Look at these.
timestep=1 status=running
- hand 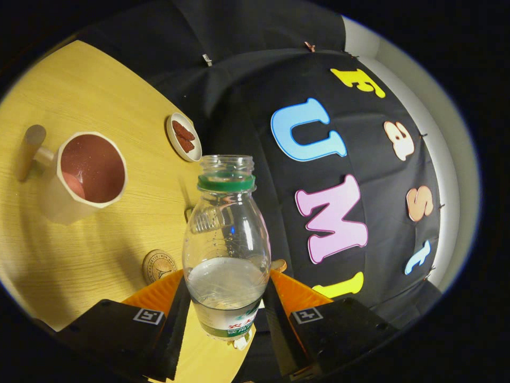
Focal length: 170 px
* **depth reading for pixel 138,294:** 2.9in
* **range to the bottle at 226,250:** 3.6in
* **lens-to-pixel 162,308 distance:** 2.6in
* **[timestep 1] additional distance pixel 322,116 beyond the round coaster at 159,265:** 16.8in
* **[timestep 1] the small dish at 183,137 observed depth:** 22.4in
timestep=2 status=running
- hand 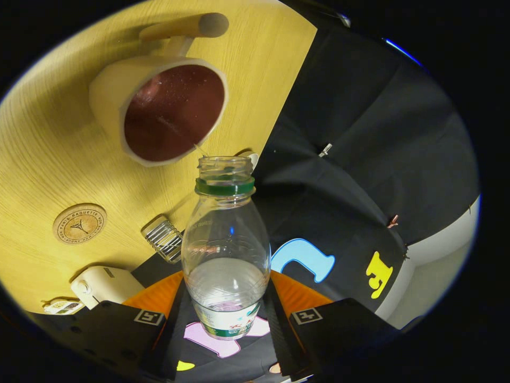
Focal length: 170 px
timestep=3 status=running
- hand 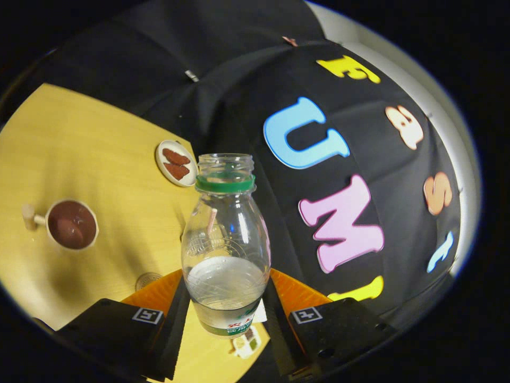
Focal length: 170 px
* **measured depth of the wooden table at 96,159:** 11.7in
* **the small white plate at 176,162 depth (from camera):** 23.1in
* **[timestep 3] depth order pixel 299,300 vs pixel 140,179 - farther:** pixel 140,179
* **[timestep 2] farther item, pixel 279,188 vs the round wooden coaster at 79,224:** pixel 279,188
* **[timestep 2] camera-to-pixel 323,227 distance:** 31.0in
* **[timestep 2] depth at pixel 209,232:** 3.6in
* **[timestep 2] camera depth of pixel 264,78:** 11.3in
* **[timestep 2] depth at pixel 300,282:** 24.2in
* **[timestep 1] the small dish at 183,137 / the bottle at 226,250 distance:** 23.5in
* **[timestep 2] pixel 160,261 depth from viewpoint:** 19.9in
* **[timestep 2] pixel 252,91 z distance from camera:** 12.0in
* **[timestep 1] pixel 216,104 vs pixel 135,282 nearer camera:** pixel 135,282
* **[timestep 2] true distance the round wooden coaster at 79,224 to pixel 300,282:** 29.5in
